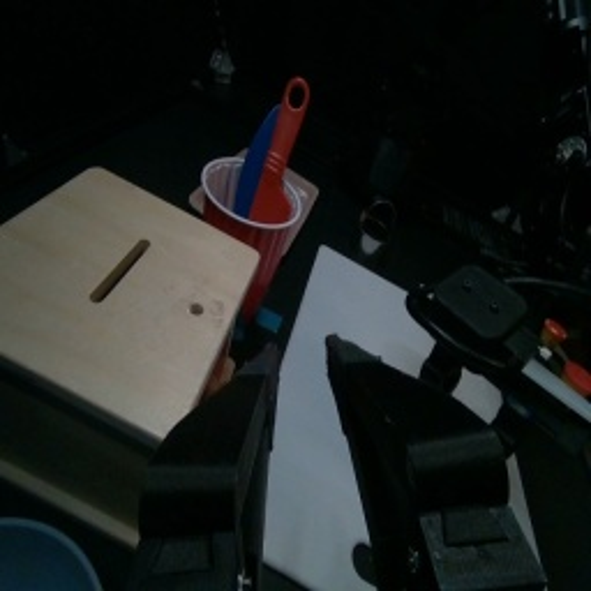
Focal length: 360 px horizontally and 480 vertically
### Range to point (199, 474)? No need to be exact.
7 cm

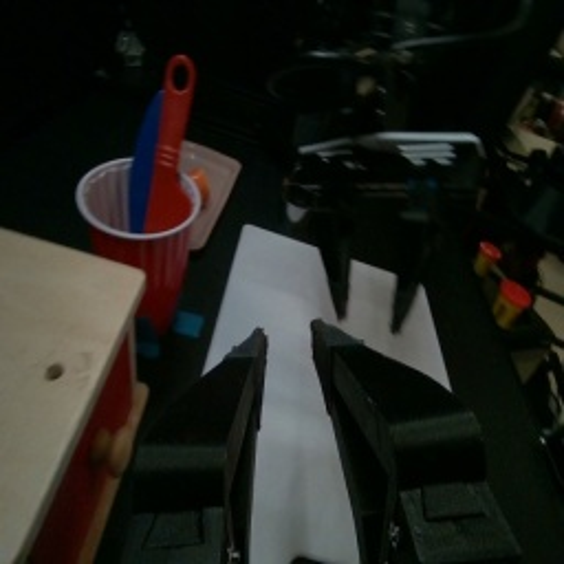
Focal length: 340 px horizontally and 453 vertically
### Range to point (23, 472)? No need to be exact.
15 cm

